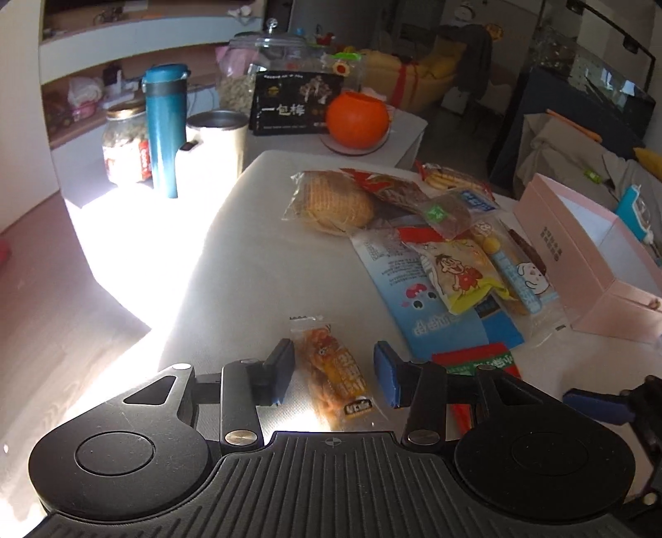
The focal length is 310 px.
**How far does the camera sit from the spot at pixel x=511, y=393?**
The spot at pixel x=511, y=393 sits about 75 millimeters away.

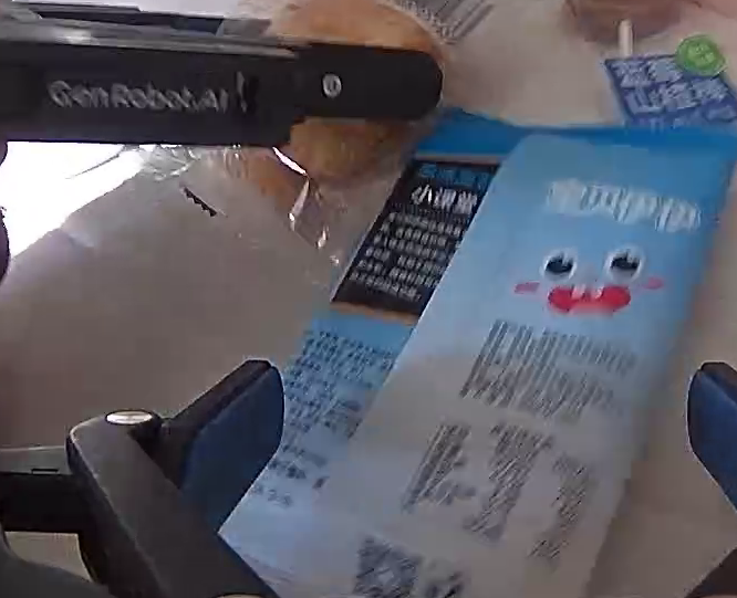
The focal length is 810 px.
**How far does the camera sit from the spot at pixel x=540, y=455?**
The spot at pixel x=540, y=455 sits about 161 millimeters away.

